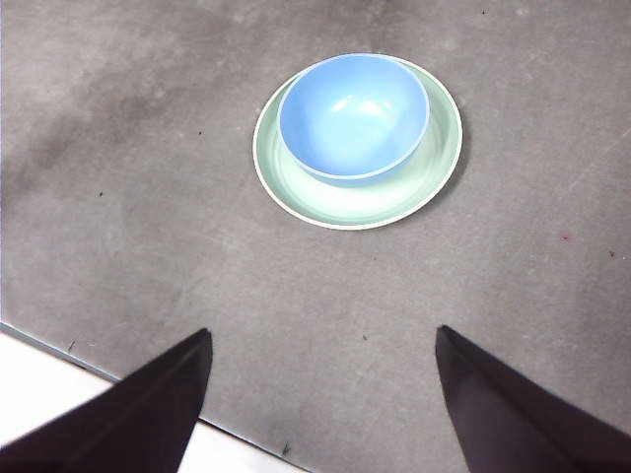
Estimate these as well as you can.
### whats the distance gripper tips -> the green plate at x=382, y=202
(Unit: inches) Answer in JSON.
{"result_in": 12.2}

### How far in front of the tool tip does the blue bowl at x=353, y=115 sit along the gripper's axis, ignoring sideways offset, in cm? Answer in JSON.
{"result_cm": 37.7}

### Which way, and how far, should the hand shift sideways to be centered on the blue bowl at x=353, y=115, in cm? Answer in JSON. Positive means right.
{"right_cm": 3.1}

